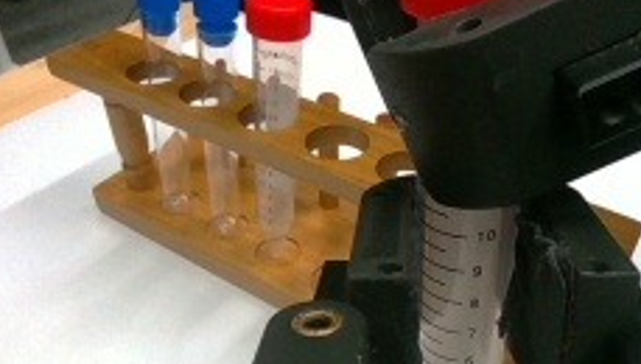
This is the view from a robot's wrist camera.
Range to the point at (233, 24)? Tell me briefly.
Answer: Close to 22.8cm.
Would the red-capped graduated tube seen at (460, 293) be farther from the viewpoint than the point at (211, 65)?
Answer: no
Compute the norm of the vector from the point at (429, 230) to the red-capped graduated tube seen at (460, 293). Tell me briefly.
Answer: Around 1.2cm.
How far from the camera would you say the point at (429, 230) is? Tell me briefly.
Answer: Close to 9.0cm.
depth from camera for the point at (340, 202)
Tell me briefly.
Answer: The depth is 29.8cm.
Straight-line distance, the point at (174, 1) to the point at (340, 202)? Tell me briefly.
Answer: That's roughly 11.6cm.
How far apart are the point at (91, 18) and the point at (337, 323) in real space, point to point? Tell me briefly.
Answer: About 214.0cm apart.
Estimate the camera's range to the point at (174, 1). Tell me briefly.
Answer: Somewhere near 24.0cm.
